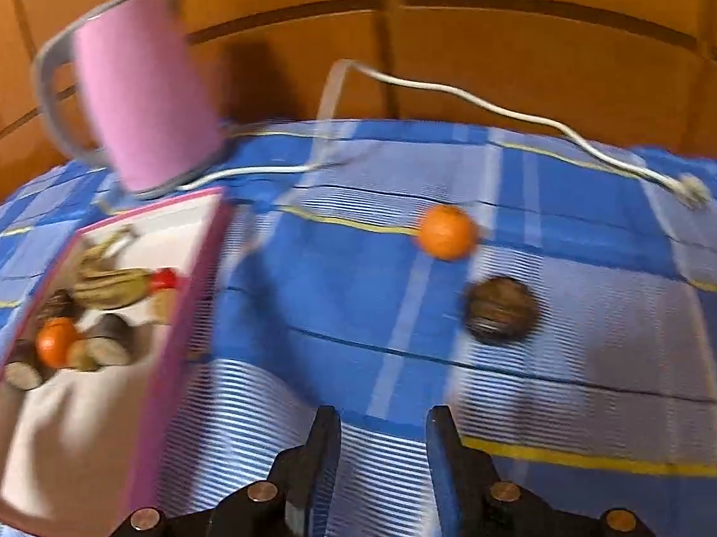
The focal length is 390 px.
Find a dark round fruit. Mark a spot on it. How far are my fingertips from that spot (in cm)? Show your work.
Where the fingertips would meet: pixel (386, 420), depth ≈ 12.9 cm
Dark round fruit: pixel (499, 308), depth ≈ 21.3 cm
Ahead = object depth - fingertip depth = 21.3 - 12.9 = 8.4 cm
Right of the fingertips ≈ 6.4 cm
Down from the fingertips ≈ -3.8 cm
Distance = √(ahead² + right² + down²) = √(8.4² + 6.4² + (-3.8)²) = 11.2 cm
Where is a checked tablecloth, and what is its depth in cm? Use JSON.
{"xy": [614, 442], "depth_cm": 17.4}
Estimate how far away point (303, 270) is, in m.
0.272
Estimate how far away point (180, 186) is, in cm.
38.0
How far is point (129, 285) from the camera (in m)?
0.254
